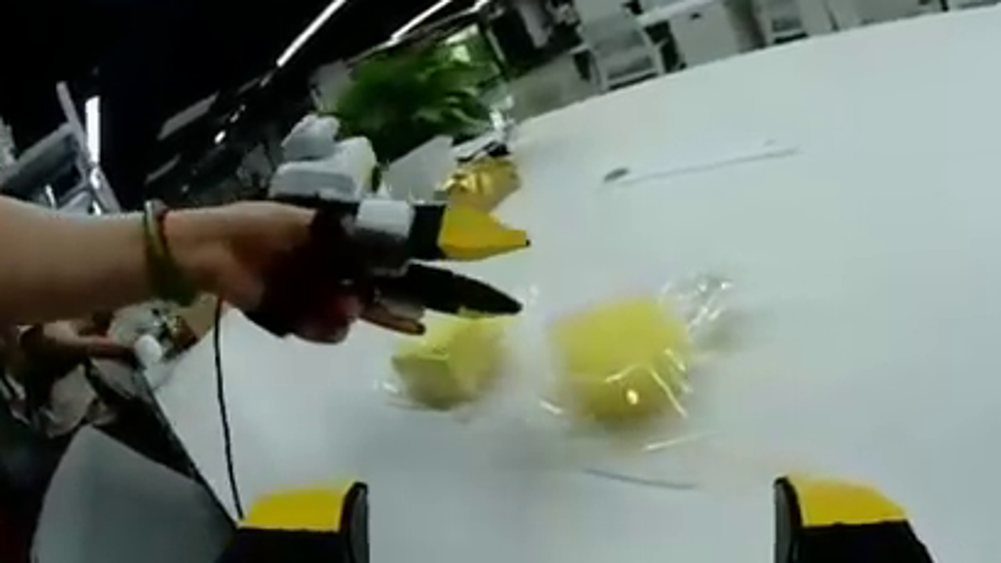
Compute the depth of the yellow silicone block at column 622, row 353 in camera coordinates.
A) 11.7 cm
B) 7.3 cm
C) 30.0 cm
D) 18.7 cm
C)
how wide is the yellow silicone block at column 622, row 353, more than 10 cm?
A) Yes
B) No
B)
